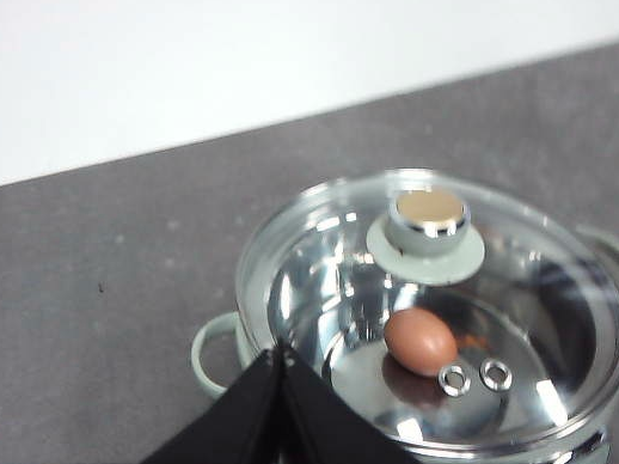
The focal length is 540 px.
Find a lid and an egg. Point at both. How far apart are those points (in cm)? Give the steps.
Lid: pixel (528, 303), depth ≈ 39.0 cm
Egg: pixel (420, 341), depth ≈ 39.0 cm
Difference in the image plane ≈ 8.2 cm
Depth difference = 39.0 − 39.0 = 0.0 cm
Total distance = √(difference in the image plane² + depth difference²) = √(8.2² + 0.0²) = 8.2 cm
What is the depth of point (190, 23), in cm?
71.3
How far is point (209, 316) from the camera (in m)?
0.533
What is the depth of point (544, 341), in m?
0.380
